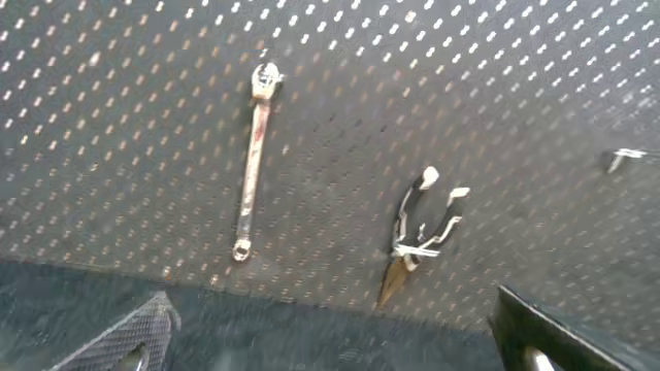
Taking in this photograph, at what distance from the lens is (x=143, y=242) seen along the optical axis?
35.6 cm

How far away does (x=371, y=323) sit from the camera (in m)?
0.377

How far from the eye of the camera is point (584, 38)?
12.02 inches

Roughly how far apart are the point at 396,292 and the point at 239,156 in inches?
9.10

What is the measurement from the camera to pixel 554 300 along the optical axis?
0.390 m

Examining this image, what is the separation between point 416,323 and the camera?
15.47 inches

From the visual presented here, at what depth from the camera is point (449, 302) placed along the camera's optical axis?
1.276ft

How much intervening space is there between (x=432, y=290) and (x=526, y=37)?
275mm

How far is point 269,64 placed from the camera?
0.306 m

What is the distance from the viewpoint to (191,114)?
1.045ft

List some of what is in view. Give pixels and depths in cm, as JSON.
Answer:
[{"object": "pliers", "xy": [406, 260], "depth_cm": 33.9}]

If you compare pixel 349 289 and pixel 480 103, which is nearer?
pixel 480 103

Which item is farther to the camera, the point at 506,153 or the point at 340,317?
the point at 340,317

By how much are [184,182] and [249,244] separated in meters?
0.093

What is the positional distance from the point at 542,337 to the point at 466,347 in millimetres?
356

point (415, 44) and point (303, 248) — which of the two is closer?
point (415, 44)

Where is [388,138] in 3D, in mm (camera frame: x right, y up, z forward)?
(65, 47, 331)

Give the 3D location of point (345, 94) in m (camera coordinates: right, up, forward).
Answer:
(0.022, 0.088, 0.317)
